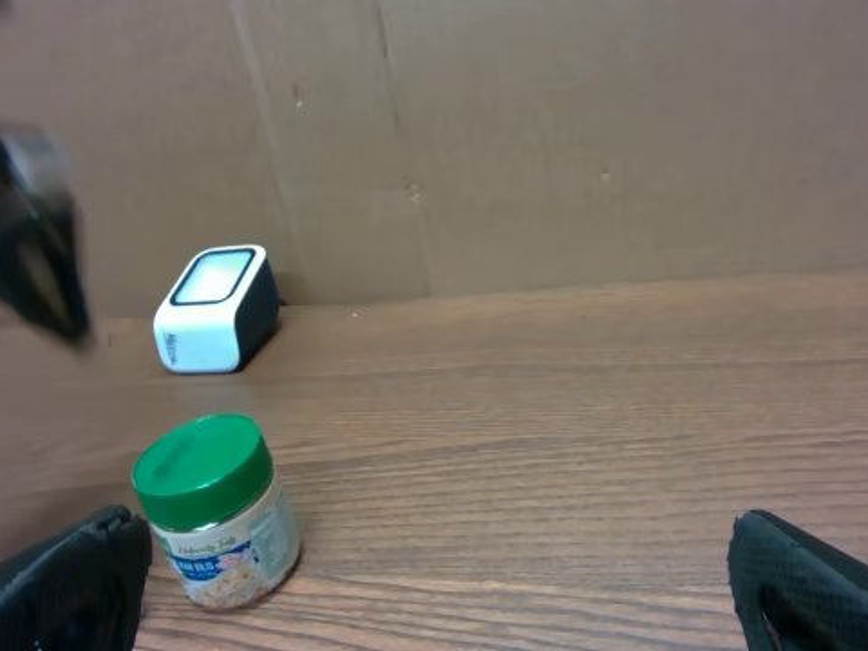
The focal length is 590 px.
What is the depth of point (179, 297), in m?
0.58
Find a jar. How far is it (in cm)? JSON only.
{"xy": [205, 478], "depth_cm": 28.3}
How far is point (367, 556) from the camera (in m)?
0.33
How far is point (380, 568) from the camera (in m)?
0.32
